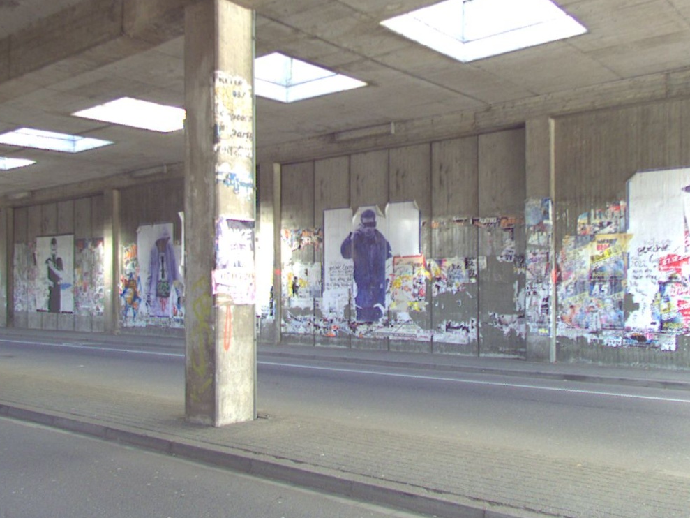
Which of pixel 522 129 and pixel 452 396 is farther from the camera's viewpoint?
pixel 522 129

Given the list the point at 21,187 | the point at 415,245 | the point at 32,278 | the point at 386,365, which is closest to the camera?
the point at 386,365

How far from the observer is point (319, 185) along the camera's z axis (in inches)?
663

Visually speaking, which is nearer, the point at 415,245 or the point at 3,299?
the point at 415,245

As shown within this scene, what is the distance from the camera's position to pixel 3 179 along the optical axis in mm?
21391

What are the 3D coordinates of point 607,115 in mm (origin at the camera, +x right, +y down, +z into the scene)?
(4660, -2480, 12696)

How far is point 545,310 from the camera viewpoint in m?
13.0

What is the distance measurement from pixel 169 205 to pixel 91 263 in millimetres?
4538

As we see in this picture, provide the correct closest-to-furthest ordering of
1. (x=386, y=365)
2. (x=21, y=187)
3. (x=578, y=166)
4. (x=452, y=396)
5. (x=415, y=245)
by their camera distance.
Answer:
(x=452, y=396) < (x=578, y=166) < (x=386, y=365) < (x=415, y=245) < (x=21, y=187)

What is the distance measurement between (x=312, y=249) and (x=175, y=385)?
23.2 feet

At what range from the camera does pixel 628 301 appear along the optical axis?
40.6 feet

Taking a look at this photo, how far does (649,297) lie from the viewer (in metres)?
12.2

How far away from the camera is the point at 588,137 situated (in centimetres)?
1288

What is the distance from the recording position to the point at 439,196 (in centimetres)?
1477

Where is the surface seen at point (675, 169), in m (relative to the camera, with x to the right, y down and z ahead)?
(5.53, -1.46, 11.99)

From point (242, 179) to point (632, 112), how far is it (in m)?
8.38

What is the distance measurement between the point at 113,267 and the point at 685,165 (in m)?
16.4

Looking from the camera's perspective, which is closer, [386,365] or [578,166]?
[578,166]

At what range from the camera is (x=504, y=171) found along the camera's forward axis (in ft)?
45.6

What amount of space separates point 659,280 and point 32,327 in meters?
21.5

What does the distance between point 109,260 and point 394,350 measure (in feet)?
35.5

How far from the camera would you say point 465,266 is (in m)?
14.4

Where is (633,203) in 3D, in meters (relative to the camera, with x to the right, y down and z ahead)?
(5.00, -0.93, 12.36)
